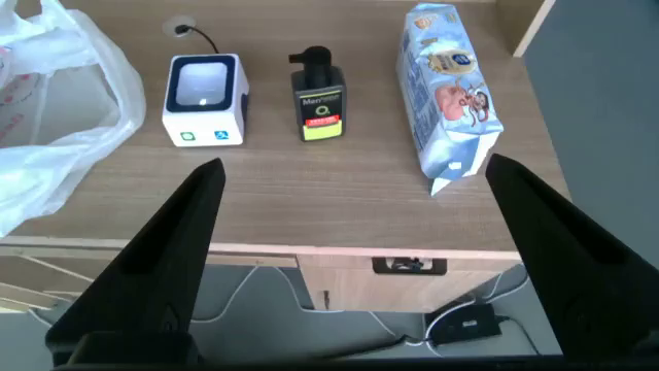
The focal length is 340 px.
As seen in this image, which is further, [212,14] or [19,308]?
[19,308]

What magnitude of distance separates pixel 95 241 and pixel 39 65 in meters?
0.328

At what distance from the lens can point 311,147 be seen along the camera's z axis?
1.567 ft

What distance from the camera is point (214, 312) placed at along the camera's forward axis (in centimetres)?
103.9

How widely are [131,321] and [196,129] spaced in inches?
16.60

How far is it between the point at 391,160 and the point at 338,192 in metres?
0.092

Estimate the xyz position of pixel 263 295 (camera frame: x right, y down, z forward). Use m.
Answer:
(-0.213, 0.352, 1.063)

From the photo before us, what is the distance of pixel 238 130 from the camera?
45.4 cm

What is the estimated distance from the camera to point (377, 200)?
0.439 meters

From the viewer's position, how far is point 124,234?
0.411m

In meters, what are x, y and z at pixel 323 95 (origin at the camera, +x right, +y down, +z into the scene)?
(-0.008, -0.111, 0.417)

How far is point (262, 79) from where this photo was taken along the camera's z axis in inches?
21.29

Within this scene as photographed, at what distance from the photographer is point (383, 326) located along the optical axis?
1.027 metres

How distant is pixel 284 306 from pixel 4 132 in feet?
2.638

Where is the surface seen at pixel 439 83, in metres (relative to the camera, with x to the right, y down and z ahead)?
(0.136, -0.125, 0.417)

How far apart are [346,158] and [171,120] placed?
0.238 meters

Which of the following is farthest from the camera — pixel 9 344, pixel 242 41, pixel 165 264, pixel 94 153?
pixel 9 344

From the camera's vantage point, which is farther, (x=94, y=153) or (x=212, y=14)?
(x=212, y=14)

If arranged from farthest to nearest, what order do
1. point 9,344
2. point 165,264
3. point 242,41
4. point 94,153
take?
point 9,344, point 242,41, point 94,153, point 165,264

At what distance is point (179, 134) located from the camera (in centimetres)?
45.4

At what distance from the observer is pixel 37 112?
1.613 ft

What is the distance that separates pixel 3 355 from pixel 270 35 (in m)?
1.185

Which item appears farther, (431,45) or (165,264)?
(431,45)
